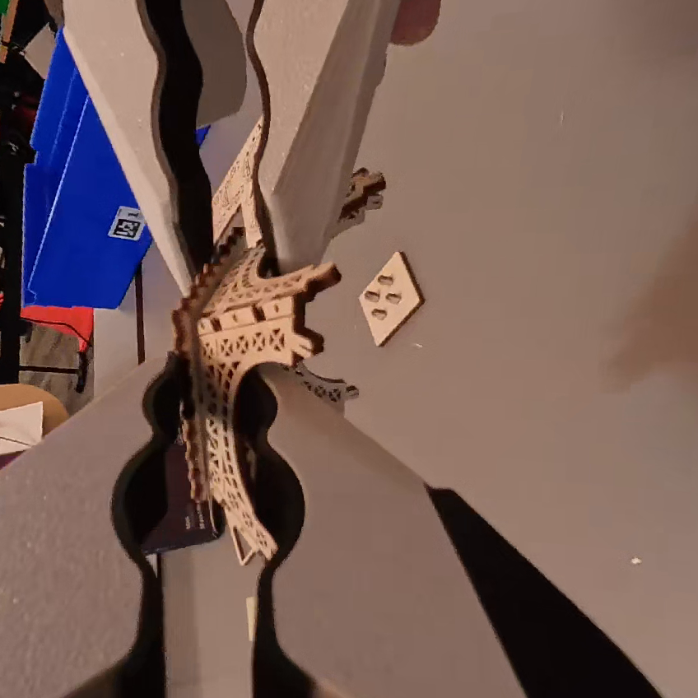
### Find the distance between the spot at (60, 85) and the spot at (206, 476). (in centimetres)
69.2 centimetres

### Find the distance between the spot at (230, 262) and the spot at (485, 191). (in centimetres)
17.9 centimetres

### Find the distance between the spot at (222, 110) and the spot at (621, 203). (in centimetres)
13.7 centimetres

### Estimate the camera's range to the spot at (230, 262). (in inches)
5.4 inches

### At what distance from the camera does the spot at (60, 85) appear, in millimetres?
692 millimetres

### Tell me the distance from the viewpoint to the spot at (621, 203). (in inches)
9.6 inches

